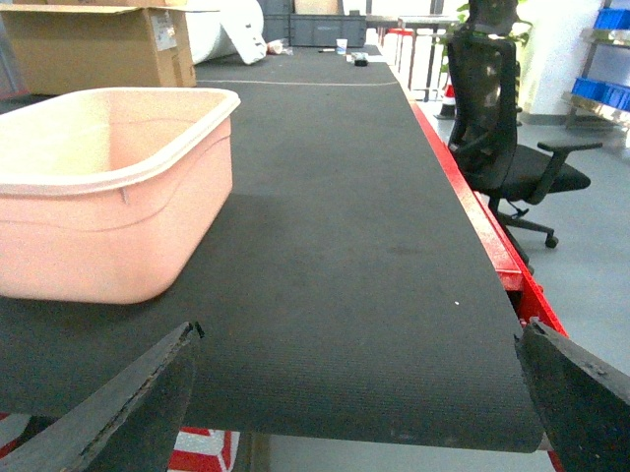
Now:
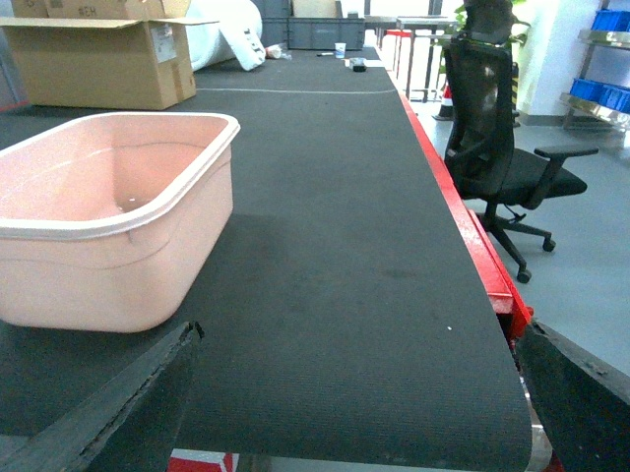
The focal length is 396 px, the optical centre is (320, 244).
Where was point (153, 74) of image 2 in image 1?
[152, 62]
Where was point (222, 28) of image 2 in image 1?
[224, 22]
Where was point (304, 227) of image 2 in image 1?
[306, 207]
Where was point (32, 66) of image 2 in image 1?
[31, 53]
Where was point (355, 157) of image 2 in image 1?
[358, 143]
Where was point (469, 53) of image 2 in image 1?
[472, 45]
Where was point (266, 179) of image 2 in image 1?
[266, 163]
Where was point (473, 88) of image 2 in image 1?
[476, 82]
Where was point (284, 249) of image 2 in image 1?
[285, 227]
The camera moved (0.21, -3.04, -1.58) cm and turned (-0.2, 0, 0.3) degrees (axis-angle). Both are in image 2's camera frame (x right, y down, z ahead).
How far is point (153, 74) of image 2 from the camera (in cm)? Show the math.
Match in image 1: (152, 62)
Lens distortion: small
With the camera's turn undone = (152, 62) rotated by (0.2, 0, -0.3) degrees = (151, 61)
Disparity in y = 61 − 74 = -13 px
Pixels from centre = 61 − 244 = -183 px
Depth = (focal length × move down − pixels from centre × move ahead) / disparity = (396 × (-3.04) − (-183) × (-1.58)) / (-13) = (-1203.84 − 289.14) / (-13) = -1492.98 / (-13) = 114.8 cm
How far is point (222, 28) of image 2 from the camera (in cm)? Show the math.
Match in image 1: (224, 22)
Lens distortion: small
With the camera's turn undone = (224, 22) rotated by (0.2, 0, -0.3) degrees = (223, 21)
Disparity in y = 21 − 28 = -7 px, too small to triangulate
Depth ≈ 178.6 cm
